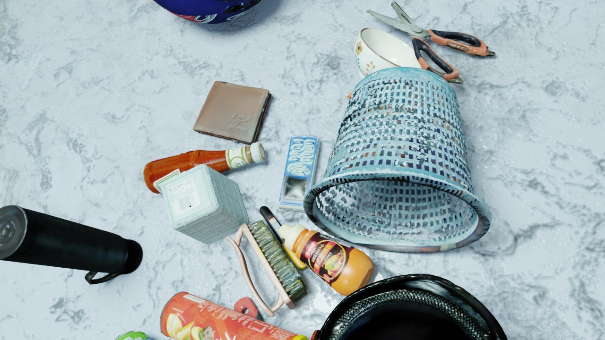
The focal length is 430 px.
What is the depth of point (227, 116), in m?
0.749
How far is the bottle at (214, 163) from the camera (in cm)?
72.8
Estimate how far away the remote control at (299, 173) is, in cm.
69.8
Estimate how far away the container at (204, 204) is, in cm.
67.6
